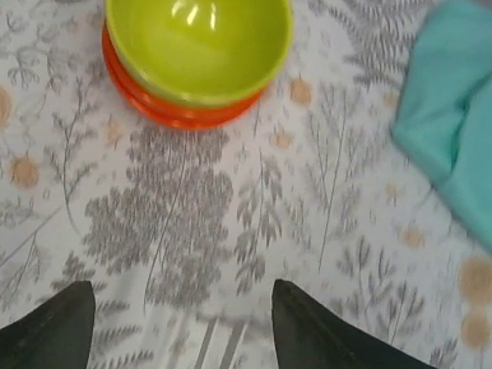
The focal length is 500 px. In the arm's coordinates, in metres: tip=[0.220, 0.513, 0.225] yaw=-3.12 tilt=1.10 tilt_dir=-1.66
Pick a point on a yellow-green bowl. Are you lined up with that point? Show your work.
Yellow-green bowl: pixel (199, 10)
Going straight down, the gripper lands at: (122, 317)
Offset right in the picture: about 0.039 m
Offset up in the picture: about 0.199 m
Picture right, in the arm's axes = (cos(yaw), sin(yaw)) = (cos(-3.12), sin(-3.12)) = (-1.000, -0.022)
Picture up, in the arm's axes = (-sin(yaw), cos(yaw)) = (0.022, -1.000)
Move = offset right * picture right + offset up * picture up = 0.039 * (-1.000, -0.022) + 0.199 * (0.022, -1.000) = (-0.035, -0.200) m
Target = tip + move = (0.220, 0.513) + (-0.035, -0.200) = (0.185, 0.313) m
Length of the move = sqrt((-0.035)^2 + (-0.200)^2) = 0.203 m
Lined up (within 0.02 m)? 0.203 >= 0.02, so no
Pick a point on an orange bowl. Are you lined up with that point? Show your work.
Orange bowl: pixel (170, 114)
Going straight down, the gripper lands at: (122, 317)
Offset right in the picture: about 0.019 m
Offset up in the picture: about 0.118 m
Picture right, in the arm's axes = (cos(yaw), sin(yaw)) = (cos(-3.12), sin(-3.12)) = (-1.000, -0.022)
Picture up, in the arm's axes = (-sin(yaw), cos(yaw)) = (0.022, -1.000)
Move = offset right * picture right + offset up * picture up = 0.019 * (-1.000, -0.022) + 0.118 * (0.022, -1.000) = (-0.016, -0.118) m
Target = tip + move = (0.220, 0.513) + (-0.016, -0.118) = (0.204, 0.395) m
Length of the move = sqrt((-0.016)^2 + (-0.118)^2) = 0.119 m
Lined up (within 0.02 m)? 0.119 >= 0.02, so no
